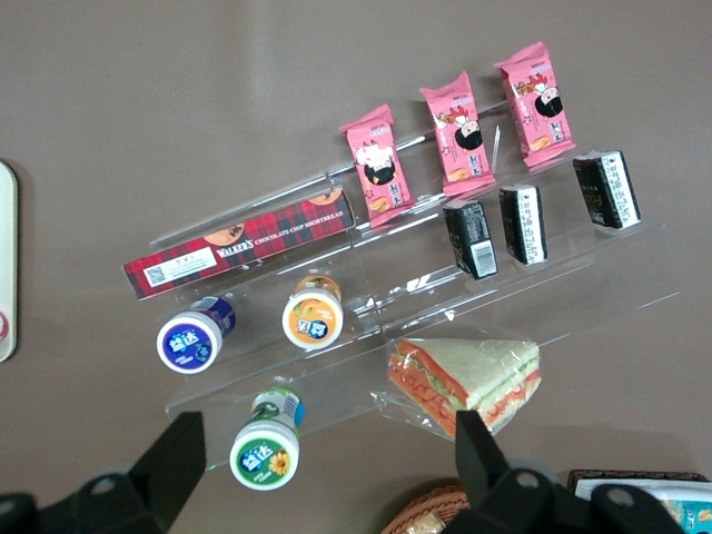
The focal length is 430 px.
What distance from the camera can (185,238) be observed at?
0.536 m

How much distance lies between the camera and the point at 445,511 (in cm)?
59.0

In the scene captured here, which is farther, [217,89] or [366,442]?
[366,442]

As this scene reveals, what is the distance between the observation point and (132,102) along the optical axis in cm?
50.9

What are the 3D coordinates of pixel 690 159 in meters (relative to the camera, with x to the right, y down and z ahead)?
(0.418, -0.138, 0.539)

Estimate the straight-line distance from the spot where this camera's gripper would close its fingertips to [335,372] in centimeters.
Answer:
43.1

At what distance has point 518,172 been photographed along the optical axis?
1.751 feet

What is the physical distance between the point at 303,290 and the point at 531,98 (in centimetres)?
31.7

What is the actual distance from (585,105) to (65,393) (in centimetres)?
77.2

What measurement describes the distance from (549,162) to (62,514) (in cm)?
55.9

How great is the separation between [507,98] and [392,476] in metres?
0.521

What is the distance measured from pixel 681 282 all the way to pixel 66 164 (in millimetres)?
806

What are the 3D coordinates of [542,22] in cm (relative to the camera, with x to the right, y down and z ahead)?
(21.6, -29.2, 50.6)

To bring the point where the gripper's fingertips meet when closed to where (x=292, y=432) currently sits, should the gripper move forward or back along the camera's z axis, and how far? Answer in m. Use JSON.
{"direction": "forward", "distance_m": 0.202}

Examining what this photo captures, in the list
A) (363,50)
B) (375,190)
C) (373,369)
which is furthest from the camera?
(373,369)

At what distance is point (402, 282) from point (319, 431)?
0.240 metres

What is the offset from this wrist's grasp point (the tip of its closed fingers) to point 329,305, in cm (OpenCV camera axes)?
(-1.8, -1.9, 23.3)

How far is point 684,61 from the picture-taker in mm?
518

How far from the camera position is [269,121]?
51.8 cm

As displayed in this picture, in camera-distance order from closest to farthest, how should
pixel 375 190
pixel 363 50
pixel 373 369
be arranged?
pixel 375 190 → pixel 363 50 → pixel 373 369

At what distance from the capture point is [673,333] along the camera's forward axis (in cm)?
58.2

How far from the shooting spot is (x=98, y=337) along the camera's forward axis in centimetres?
56.0

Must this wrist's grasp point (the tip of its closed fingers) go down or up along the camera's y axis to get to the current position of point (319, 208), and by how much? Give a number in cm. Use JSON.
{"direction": "up", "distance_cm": 11.2}

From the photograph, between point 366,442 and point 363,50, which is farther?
point 366,442

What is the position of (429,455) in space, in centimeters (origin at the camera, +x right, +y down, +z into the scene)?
(9.8, 26.6, 60.4)

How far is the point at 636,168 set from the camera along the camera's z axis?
0.539 metres
